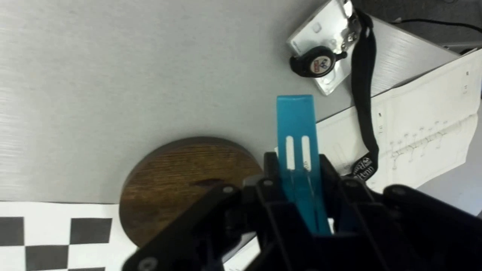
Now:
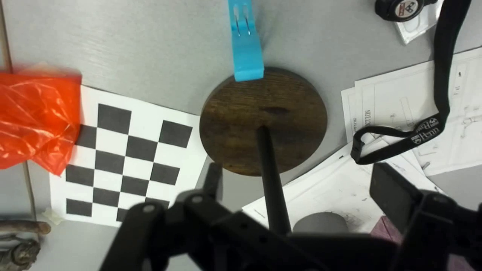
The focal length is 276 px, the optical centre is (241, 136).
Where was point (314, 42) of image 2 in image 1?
[236, 105]
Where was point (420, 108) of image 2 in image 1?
[352, 150]
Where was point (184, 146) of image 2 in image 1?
[106, 241]
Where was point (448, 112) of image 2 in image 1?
[378, 150]
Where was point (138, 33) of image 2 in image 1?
[15, 125]
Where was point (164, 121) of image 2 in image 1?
[72, 219]
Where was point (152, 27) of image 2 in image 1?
[34, 115]
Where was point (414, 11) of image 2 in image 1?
[328, 67]
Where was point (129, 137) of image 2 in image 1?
[27, 247]
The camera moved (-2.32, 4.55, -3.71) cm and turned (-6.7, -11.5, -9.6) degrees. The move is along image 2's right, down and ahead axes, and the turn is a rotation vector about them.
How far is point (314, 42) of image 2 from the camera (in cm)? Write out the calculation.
Same point in image 1: (236, 105)
Lens distortion: small
Without the rotation = (236, 105) rotated by (6.7, 11.5, 9.6) degrees = (301, 75)
Shift in y = 75 - 42 = 33 px
Pixels from centre = 75 - 136 = -61 px
Depth = (focal length * move down - pixels from centre * move ahead) / shift = (276 * 4.55 - (-61) * (-3.71)) / 33 = (1255.8 - 226.31) / 33 = 1029.49 / 33 = 31.2 cm
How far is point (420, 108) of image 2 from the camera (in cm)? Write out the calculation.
Same point in image 1: (352, 150)
Lens distortion: small
Without the rotation = (352, 150) rotated by (6.7, 11.5, 9.6) degrees = (421, 143)
Shift in y = 143 - 108 = 35 px
Pixels from centre = 143 - 136 = 7 px
Depth = (focal length * move down - pixels from centre * move ahead) / shift = (276 * 4.55 - 7 * (-3.71)) / 35 = (1255.8 - (-25.97)) / 35 = 1281.77 / 35 = 36.6 cm
